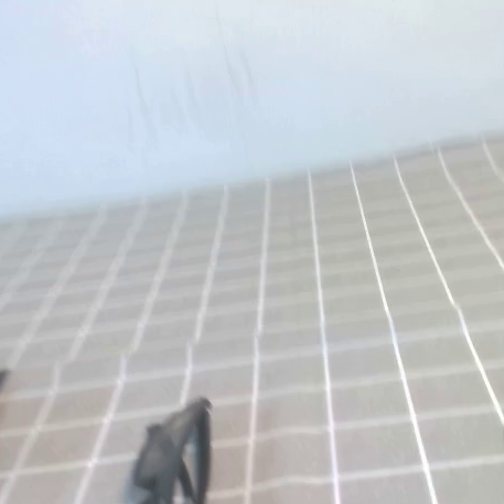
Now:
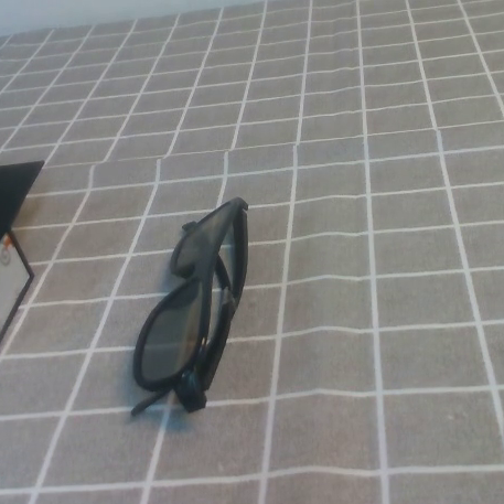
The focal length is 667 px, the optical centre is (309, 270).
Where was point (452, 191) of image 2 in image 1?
[407, 381]
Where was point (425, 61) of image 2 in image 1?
[374, 243]
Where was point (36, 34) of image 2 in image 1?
[7, 224]
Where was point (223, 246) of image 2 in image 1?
[187, 449]
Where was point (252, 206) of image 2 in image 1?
[215, 404]
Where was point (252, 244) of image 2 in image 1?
[215, 445]
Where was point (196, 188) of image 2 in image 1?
[161, 384]
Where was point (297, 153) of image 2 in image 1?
[258, 345]
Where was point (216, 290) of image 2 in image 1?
[180, 500]
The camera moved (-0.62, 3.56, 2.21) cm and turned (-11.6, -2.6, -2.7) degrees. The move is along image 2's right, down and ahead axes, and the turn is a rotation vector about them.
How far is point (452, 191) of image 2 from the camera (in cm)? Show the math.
Same point in image 1: (407, 381)
Lens distortion: small
With the camera's turn undone = (407, 381) rotated by (11.6, 2.6, 2.7) degrees = (435, 250)
Parallax in y = 250 - 191 = 59 px
Pixels from centre = 250 - 270 = -20 px
Depth = (focal length * move down - pixels from centre * move ahead) / parallax = (667 * 3.56 - (-20) * 2.21) / 59 = (2374.52 - (-44.2)) / 59 = 2418.72 / 59 = 41.0 cm
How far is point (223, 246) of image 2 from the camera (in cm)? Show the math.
Same point in image 1: (187, 449)
Lens distortion: small
With the camera's turn undone = (187, 449) rotated by (11.6, 2.6, 2.7) degrees = (217, 304)
Parallax in y = 304 - 246 = 58 px
Pixels from centre = 304 - 270 = 34 px
Depth = (focal length * move down - pixels from centre * move ahead) / parallax = (667 * 3.56 - 34 * 2.21) / 58 = (2374.52 - 75.14) / 58 = 2299.38 / 58 = 39.6 cm
